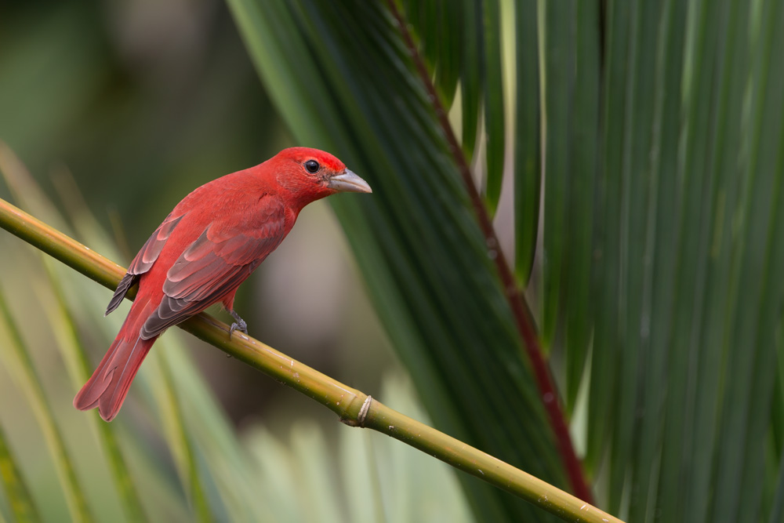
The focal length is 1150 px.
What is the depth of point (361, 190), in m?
0.482
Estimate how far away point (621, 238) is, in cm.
47.6
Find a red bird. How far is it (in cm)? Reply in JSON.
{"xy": [208, 256], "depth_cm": 51.3}
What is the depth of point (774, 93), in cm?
46.0
